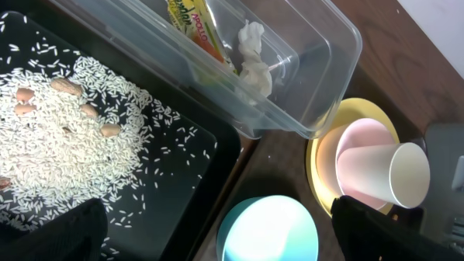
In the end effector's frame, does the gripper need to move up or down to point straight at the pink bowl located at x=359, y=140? down
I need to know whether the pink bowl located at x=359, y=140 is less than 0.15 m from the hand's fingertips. no
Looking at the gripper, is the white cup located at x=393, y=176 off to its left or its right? right
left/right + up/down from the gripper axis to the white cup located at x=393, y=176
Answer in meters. 0.198 m to the right, 0.107 m down
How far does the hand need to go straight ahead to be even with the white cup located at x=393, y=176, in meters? 0.155 m
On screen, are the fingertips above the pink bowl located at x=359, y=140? no
